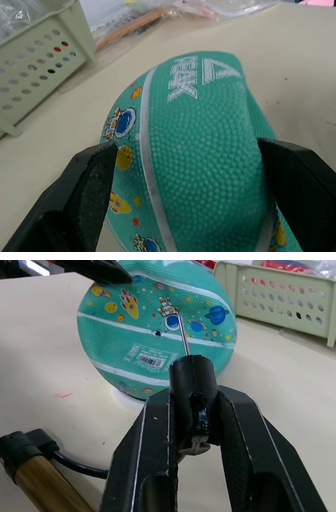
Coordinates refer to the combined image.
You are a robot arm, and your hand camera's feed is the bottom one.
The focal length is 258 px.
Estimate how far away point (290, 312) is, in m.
0.484
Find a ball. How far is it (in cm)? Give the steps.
Pixel: (155, 329)
Edge pixels: (82, 344), (227, 294)
Apparent size = √((227 - 82)² + (344 - 294)²) = 153 px
Actual size ≈ 16.0 cm
Distance = focal length · actual size / apparent size = 258 · 16.0 / 153 = 27.0 cm
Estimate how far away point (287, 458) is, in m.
0.064
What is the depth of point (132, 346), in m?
0.270
